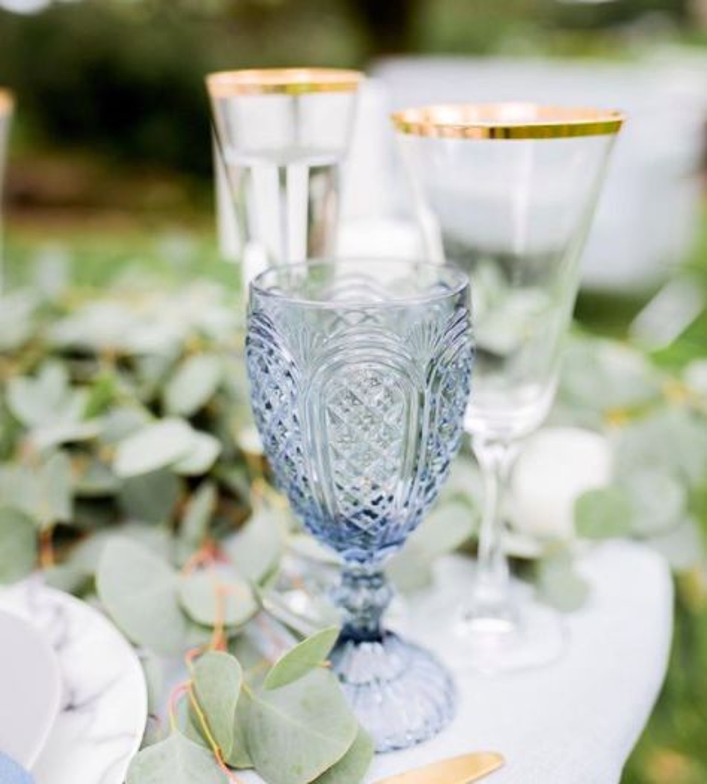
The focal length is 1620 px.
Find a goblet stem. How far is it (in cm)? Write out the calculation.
Location: (491, 540)
Endpoints: (491, 631), (494, 438)
Span in the image = √((494 − 491)² + (631 − 438)²) = 193 px
Real span ≈ 7.7 cm
Depth = focal length × real span ÷ span in the image = 1620 × 7.7 ÷ 193 = 64.6 cm
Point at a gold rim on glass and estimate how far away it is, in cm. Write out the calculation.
Location: (506, 121)
Endpoints: (393, 121), (622, 121)
Span in the image = 622 − 393 = 229 px
Real span ≈ 8.5 cm
Depth = focal length × real span ÷ span in the image = 1620 × 8.5 ÷ 229 = 60.1 cm
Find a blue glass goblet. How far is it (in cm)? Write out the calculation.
Location: (367, 447)
Endpoints: (349, 264), (394, 747)
Span in the image = √((394 − 349)² + (747 − 264)²) = 485 px
Real span ≈ 16.3 cm
Depth = focal length × real span ÷ span in the image = 1620 × 16.3 ÷ 485 = 54.4 cm
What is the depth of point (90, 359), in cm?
79.4
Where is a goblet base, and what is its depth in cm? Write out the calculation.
Location: (394, 690)
Endpoints: (340, 641), (440, 729)
Span in the image = √((440 − 340)² + (729 − 641)²) = 133 px
Real span ≈ 4.8 cm
Depth = focal length × real span ÷ span in the image = 1620 × 4.8 ÷ 133 = 58.5 cm
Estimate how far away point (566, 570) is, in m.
0.662
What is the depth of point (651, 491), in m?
0.709
